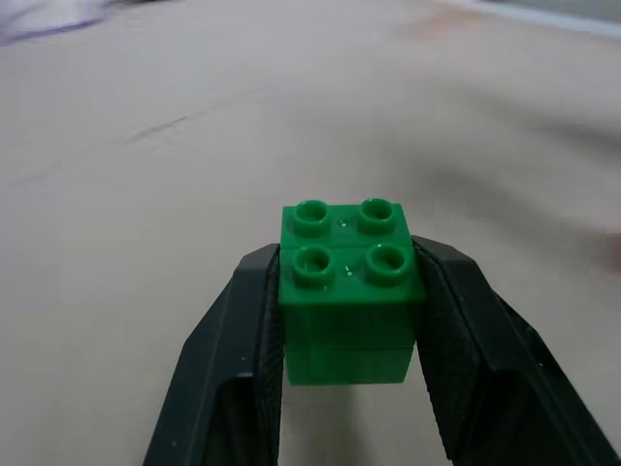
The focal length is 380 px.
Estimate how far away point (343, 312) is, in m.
0.079
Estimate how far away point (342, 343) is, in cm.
8.6
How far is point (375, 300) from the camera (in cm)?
7.7
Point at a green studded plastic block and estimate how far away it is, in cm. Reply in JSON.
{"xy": [348, 288], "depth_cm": 7.9}
